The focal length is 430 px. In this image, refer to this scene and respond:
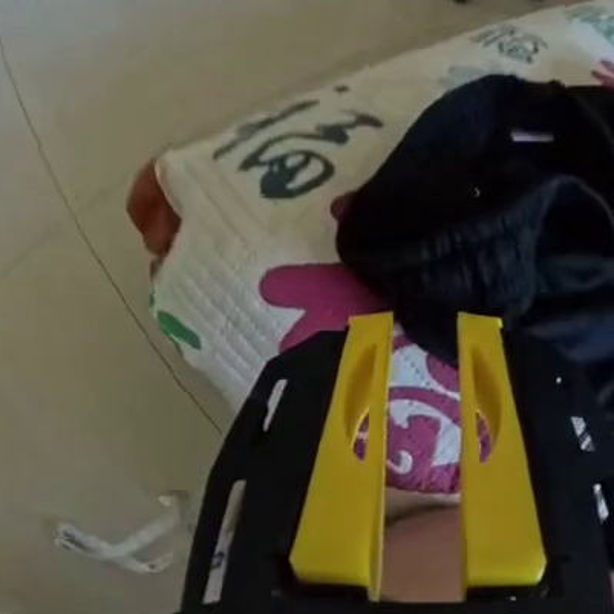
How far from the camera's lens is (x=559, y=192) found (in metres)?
0.237

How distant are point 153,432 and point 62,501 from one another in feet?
0.761

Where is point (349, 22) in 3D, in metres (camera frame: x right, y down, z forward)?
(0.076, -0.768, 1.021)

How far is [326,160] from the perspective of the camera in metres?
0.278

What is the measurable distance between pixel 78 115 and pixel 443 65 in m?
0.873

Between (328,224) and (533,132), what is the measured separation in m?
0.188

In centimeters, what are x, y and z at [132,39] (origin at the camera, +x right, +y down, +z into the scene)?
(-47.8, -65.7, 94.7)

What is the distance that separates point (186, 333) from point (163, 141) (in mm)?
712

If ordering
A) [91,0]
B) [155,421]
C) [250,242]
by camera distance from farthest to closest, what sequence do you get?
[91,0], [155,421], [250,242]

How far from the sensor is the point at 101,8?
0.969 metres

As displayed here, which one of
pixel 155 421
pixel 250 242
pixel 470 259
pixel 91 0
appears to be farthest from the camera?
pixel 91 0

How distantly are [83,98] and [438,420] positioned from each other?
104.1 centimetres

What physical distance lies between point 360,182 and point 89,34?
3.629 feet

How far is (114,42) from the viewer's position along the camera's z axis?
0.941 meters

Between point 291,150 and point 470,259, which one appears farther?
point 291,150

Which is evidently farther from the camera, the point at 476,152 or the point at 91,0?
the point at 91,0

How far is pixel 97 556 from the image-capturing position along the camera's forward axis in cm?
67.8

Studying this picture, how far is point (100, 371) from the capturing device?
0.759 m

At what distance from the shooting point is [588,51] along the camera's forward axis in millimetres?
375

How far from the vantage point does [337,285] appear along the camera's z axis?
25.7 centimetres

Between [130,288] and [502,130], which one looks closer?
[502,130]

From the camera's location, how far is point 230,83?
3.069 ft

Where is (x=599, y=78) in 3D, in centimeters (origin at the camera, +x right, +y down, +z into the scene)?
(31.1, -26.4, 36.3)
